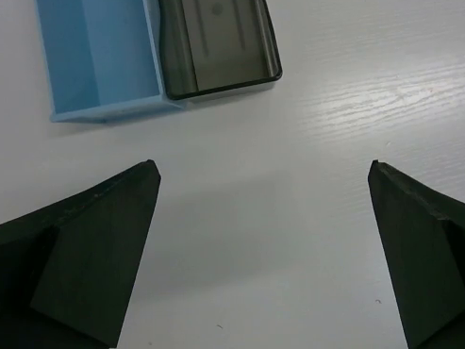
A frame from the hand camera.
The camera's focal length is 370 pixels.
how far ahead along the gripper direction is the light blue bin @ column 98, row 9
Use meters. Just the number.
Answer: 0.193
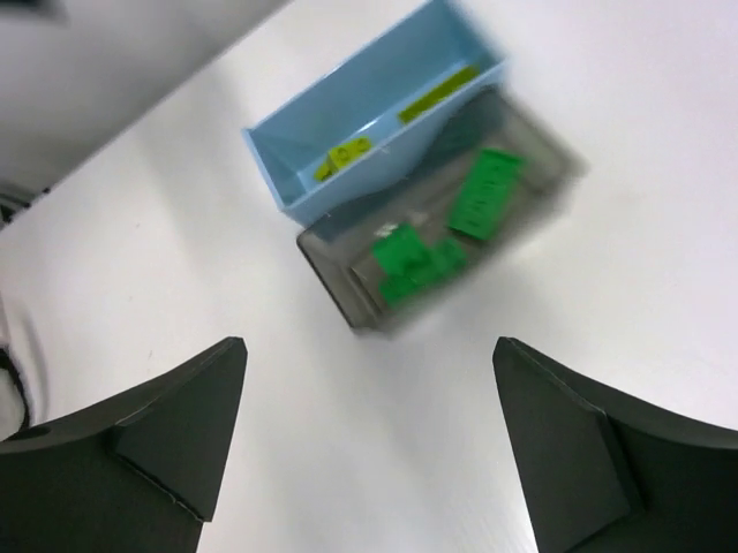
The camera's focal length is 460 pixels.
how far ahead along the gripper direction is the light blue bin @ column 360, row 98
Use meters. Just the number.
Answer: 0.236
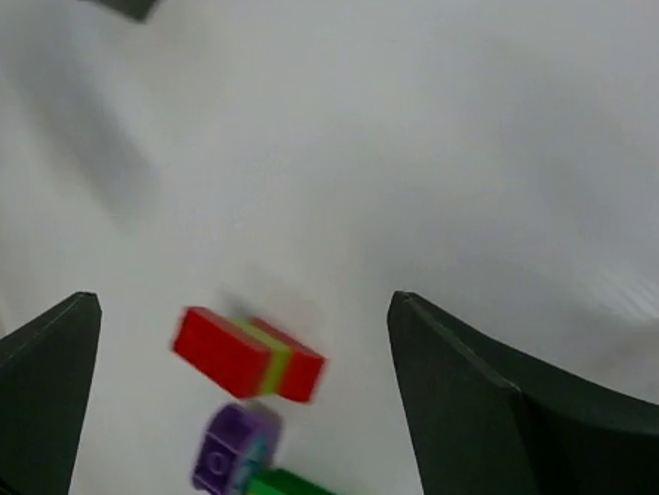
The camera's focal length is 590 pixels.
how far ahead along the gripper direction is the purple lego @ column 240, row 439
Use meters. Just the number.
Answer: 0.054
